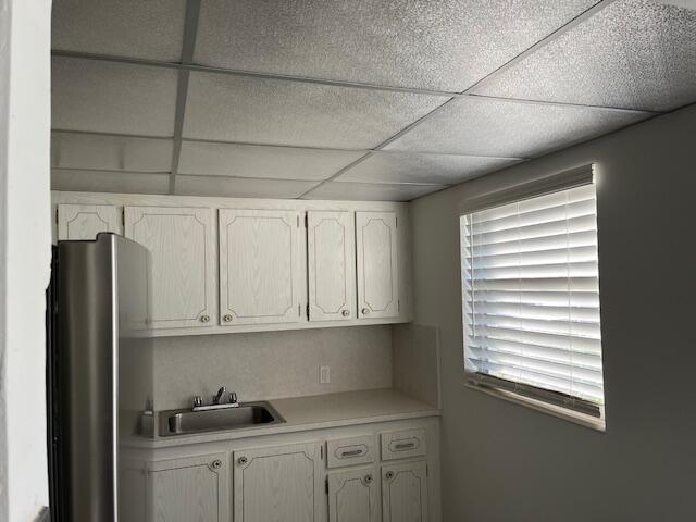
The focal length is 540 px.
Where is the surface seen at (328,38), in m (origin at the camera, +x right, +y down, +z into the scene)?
(-0.04, -0.46, 1.14)

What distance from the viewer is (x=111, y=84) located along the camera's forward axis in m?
1.36

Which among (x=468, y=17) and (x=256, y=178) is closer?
(x=468, y=17)

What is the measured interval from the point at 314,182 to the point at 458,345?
1.17 meters

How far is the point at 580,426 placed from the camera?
211 centimetres

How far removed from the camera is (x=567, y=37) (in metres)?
1.15

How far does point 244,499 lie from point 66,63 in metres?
2.33

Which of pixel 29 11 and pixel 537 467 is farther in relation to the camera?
pixel 537 467

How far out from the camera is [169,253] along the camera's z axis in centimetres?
300

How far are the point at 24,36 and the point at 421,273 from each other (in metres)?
3.21

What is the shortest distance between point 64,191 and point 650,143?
105 inches

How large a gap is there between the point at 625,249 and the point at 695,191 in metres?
0.31

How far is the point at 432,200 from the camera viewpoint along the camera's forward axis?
3.25m

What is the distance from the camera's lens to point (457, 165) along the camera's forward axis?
2447 mm

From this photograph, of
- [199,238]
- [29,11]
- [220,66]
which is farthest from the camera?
[199,238]

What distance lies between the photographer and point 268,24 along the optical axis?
107cm

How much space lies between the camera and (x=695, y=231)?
1.62 meters

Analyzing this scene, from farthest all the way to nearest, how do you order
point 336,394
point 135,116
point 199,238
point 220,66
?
point 336,394 → point 199,238 → point 135,116 → point 220,66

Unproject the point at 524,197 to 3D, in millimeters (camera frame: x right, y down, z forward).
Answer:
(771, -277, 2373)

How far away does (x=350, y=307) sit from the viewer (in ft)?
11.1

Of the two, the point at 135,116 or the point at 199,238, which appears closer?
the point at 135,116

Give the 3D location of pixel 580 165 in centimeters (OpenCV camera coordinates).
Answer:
(89, -36, 208)

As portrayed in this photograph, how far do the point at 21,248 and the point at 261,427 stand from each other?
2778 millimetres
